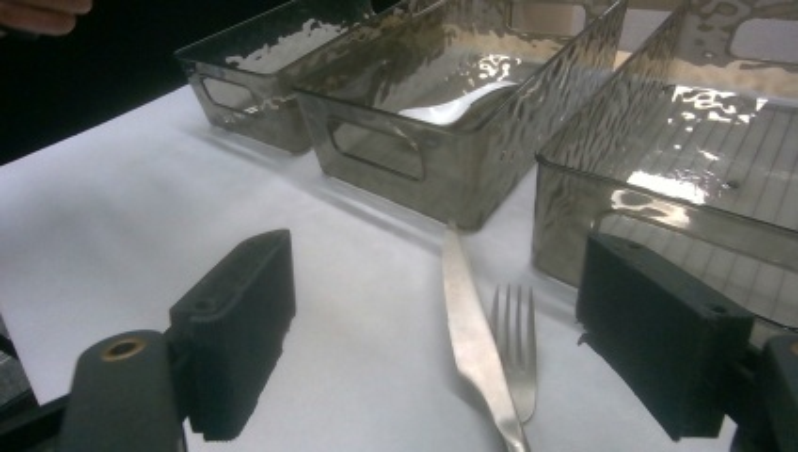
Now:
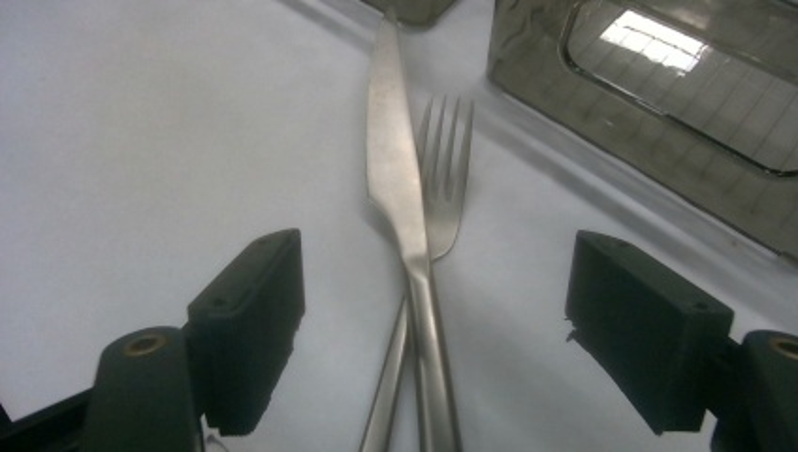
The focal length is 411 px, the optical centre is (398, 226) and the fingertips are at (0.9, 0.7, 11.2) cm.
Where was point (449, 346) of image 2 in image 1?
out of view
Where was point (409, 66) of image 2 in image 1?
[471, 262]
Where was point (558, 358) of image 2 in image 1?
out of view
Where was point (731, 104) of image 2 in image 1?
[736, 275]
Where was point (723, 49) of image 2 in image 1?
[712, 242]
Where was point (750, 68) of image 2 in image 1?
[738, 255]
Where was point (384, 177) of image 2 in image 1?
[468, 354]
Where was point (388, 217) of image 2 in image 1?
[477, 388]
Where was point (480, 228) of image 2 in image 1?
[555, 393]
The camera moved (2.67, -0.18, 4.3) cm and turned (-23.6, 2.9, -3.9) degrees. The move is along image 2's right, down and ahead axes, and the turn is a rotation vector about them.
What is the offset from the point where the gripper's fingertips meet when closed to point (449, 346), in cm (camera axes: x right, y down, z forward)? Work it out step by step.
Match in image 1: out of view, so can't triangulate
Depth by eye ≈ 14.6 cm
Right of the camera = (x − centre x) × depth / focal length = (449 − 398) × 14.6 / 411 = 1.8 cm
Down from the camera = (y − centre y) × depth / focal length = (346 − 226) × 14.6 / 411 = 4.3 cm
Offset = (right, down, depth) − fingertips = (1.8, 4.3, 14.6) − (0.9, 0.7, 11.2) = (0.9, 3.6, 3.4) cm
Between the fingers? no
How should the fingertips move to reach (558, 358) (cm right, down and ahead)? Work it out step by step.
Match in image 1: out of view, so can't triangulate
Depth by eye ≈ 14.1 cm
Right of the camera = (x − centre x) × depth / focal length = (558 − 398) × 14.1 / 411 = 5.5 cm
Down from the camera = (y − centre y) × depth / focal length = (358 − 226) × 14.1 / 411 = 4.5 cm
Offset = (right, down, depth) − fingertips = (5.5, 4.5, 14.1) − (0.9, 0.7, 11.2) = (4.6, 3.8, 2.9) cm
Between the fingers? no
